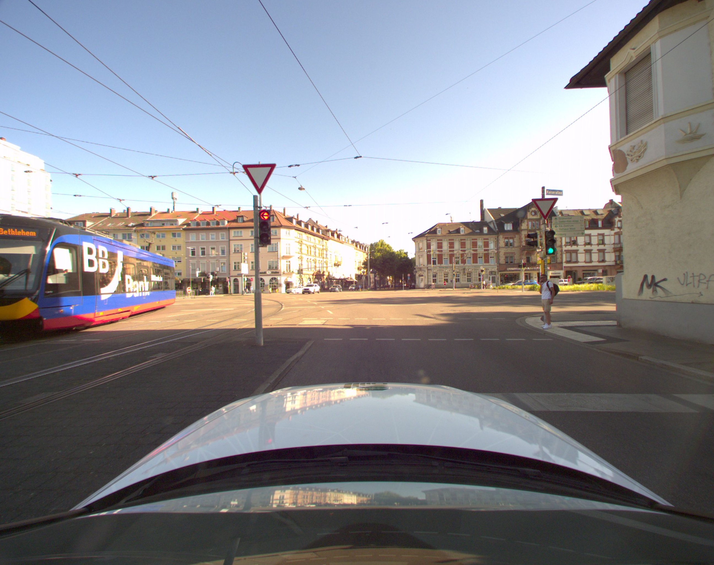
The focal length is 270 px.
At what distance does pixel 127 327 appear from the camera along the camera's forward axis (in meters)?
9.75

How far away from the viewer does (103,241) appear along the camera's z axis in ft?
30.7

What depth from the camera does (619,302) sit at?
25.2 feet

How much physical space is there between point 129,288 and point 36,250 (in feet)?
13.4

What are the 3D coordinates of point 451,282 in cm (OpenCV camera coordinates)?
(1918, 32, 5722)

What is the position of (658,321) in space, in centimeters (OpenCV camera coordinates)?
(733, 100, 660)

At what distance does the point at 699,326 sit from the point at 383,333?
6.99 meters

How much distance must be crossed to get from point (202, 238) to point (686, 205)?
223ft

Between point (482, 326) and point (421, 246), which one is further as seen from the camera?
point (421, 246)

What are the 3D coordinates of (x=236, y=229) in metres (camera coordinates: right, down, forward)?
(-27.46, -11.16, 58.27)

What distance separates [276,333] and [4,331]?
7.22 m

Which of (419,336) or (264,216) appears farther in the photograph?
(419,336)

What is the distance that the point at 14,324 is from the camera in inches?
288

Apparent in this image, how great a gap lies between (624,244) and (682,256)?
4.71 feet

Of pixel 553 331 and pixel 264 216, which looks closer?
pixel 264 216

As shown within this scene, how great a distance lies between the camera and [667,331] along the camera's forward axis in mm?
6401

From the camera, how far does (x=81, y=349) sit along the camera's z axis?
6057 mm

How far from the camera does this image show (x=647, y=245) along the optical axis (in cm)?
689

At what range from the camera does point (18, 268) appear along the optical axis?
838 cm

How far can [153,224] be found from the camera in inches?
2323

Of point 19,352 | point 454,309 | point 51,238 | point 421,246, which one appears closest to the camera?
point 19,352

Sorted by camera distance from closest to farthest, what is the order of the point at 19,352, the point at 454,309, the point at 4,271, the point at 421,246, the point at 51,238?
the point at 19,352
the point at 51,238
the point at 4,271
the point at 454,309
the point at 421,246

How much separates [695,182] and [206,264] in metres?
66.8
